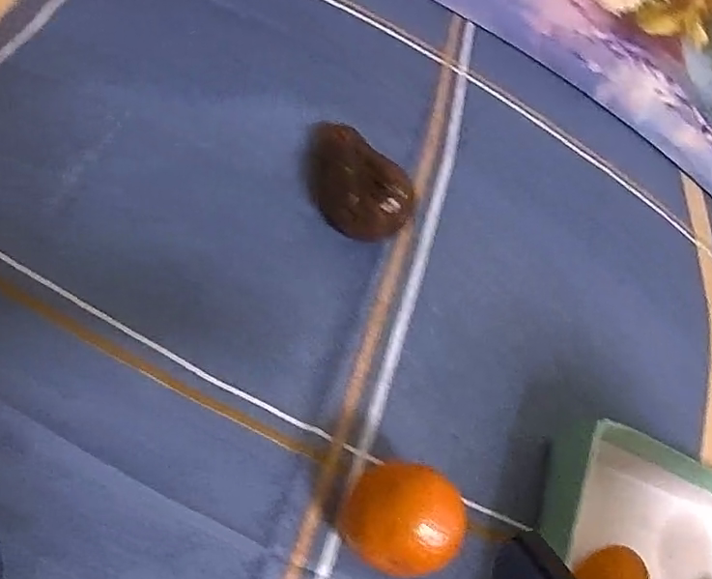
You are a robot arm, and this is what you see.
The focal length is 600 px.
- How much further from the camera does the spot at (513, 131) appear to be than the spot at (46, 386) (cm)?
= 14.6
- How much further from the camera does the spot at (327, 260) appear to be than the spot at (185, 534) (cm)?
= 6.2
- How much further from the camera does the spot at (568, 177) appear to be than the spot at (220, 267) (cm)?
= 10.7
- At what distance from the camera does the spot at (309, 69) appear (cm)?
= 26.4
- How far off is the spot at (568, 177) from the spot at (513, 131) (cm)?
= 3.9
